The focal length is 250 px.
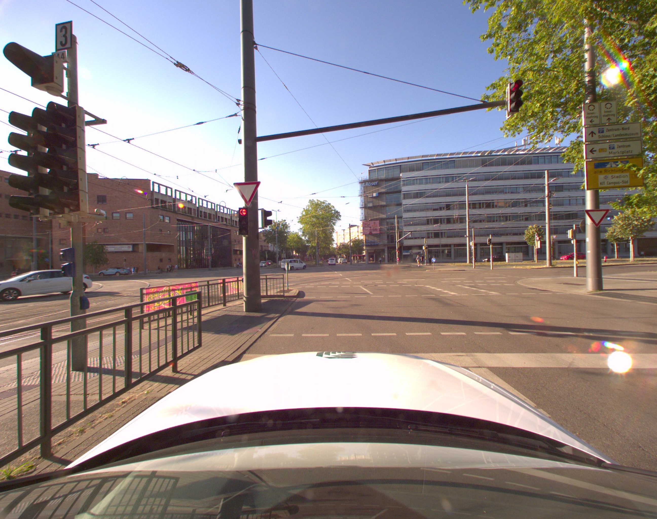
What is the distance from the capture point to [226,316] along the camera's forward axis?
6.92 m

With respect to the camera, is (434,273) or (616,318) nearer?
(616,318)

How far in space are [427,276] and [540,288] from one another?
24.6ft

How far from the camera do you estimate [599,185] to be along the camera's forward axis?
10.0 m

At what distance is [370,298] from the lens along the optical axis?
9445mm

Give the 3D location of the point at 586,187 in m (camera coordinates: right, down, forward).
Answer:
(10.43, -2.86, 10.11)

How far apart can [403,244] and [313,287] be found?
50.6m

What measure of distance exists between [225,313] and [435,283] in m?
12.0

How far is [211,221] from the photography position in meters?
74.9

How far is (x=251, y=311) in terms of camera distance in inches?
295

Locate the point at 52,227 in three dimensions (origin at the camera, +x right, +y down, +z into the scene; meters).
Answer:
(-64.66, -6.99, 56.60)

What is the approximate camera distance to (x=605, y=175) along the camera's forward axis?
32.8 feet

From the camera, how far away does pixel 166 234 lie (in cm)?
5790

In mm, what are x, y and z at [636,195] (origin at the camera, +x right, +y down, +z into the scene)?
(12687, -2582, 10296)

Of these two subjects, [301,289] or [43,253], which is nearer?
[301,289]

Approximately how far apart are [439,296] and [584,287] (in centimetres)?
712

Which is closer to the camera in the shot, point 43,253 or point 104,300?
point 104,300

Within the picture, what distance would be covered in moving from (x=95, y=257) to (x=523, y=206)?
297ft

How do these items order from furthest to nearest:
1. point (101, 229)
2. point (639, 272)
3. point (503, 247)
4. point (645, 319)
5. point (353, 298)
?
point (503, 247) > point (101, 229) > point (639, 272) > point (353, 298) > point (645, 319)

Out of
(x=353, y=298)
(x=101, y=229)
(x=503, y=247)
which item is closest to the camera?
(x=353, y=298)

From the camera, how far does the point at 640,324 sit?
17.9 feet

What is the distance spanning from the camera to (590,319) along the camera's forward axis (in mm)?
5955

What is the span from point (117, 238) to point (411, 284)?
208 feet
